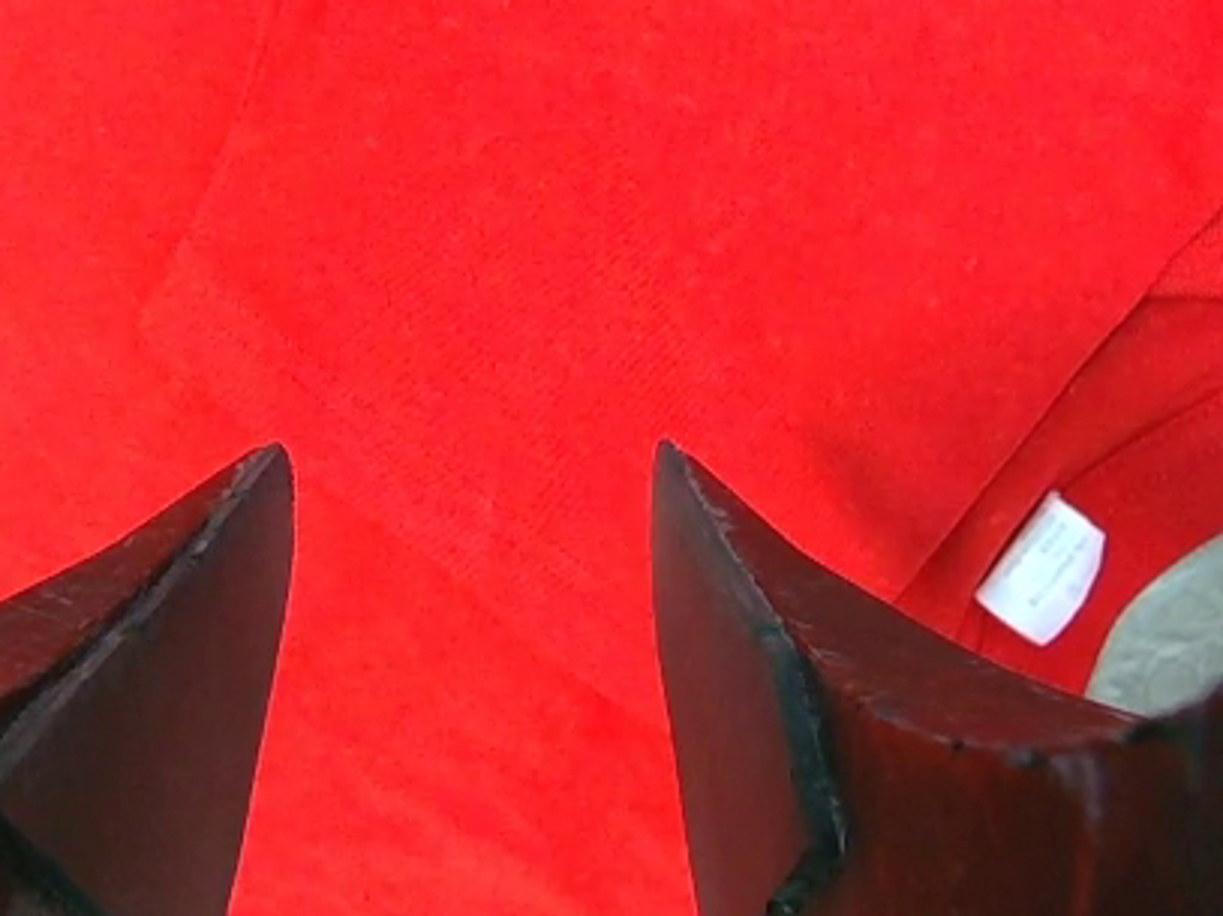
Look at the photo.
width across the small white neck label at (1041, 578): 1.8 cm.
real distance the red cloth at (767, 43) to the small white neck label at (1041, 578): 11.7 cm.
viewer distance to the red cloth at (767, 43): 22.6 cm.
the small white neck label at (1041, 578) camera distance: 22.9 cm.
